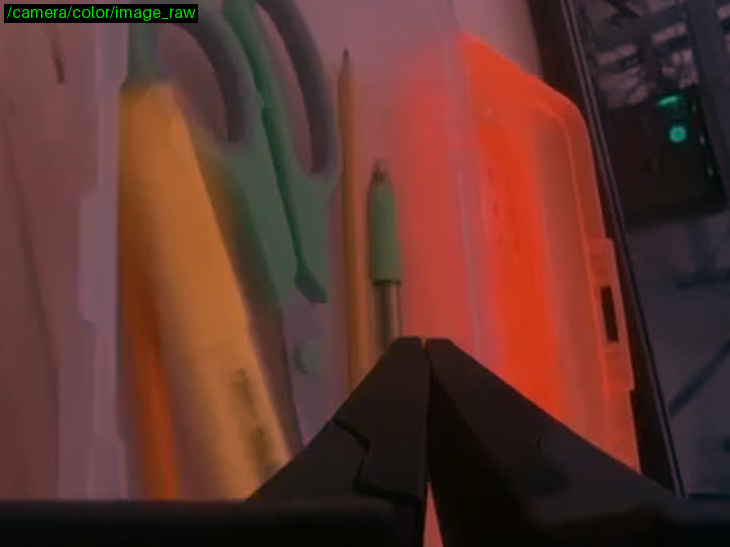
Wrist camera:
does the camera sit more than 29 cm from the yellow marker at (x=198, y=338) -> No
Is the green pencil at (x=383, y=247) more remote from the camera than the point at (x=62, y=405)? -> Yes
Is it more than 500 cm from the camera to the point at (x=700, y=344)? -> No
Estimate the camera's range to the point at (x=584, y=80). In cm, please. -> About 40.2 cm
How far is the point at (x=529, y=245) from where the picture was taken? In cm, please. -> About 32.0 cm
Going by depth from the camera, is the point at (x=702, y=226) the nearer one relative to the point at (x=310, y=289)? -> No
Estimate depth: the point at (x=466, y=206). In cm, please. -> About 24.6 cm
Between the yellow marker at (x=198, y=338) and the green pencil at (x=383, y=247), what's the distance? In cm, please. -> About 8.7 cm
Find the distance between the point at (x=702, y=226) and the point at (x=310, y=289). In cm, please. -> About 289.0 cm
